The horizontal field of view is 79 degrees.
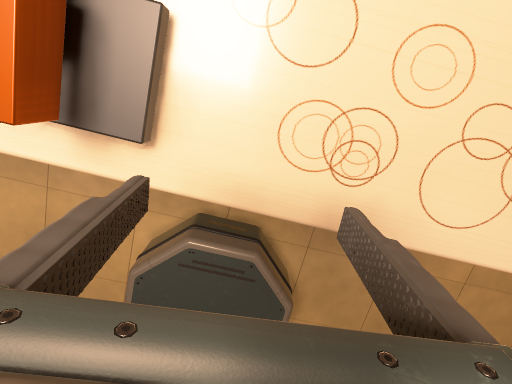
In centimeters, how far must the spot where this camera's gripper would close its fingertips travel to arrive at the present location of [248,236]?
86.1

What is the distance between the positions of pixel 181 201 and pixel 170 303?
36.9cm

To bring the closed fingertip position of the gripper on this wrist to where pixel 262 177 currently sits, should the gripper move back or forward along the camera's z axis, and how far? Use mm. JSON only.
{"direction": "forward", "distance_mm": 139}

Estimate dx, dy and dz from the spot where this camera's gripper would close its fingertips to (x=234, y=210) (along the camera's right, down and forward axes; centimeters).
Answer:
(-7.6, 6.0, 98.4)

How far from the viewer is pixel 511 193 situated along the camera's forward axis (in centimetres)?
35.3

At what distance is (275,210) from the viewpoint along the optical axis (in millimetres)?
359

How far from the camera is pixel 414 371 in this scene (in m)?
0.069

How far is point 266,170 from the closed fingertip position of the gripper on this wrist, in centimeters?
14.3

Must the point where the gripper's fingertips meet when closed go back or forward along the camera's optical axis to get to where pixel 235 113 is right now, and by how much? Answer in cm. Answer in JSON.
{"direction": "forward", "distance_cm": 11.9}

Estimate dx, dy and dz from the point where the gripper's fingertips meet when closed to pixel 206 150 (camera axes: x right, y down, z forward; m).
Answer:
(-0.048, -0.056, 0.131)

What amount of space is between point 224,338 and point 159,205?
1175 mm

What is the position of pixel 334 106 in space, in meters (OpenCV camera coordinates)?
(0.082, -0.089, 0.325)

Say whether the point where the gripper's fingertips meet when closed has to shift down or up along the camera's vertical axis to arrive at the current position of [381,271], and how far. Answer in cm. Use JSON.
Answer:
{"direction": "down", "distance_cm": 2.7}

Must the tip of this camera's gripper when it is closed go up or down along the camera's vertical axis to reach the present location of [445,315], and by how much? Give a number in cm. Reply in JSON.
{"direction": "down", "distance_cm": 3.2}

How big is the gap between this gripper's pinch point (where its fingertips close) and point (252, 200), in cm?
14.7

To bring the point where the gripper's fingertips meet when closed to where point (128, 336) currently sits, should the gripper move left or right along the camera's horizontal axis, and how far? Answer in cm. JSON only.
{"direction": "left", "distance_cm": 2.0}

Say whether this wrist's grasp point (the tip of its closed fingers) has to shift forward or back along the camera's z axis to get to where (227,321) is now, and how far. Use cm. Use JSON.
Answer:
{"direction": "back", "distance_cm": 13.4}

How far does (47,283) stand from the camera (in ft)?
0.319

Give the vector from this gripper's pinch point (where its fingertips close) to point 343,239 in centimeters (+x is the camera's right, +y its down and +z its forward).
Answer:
(6.3, 2.0, -0.6)

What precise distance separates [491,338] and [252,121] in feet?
0.890
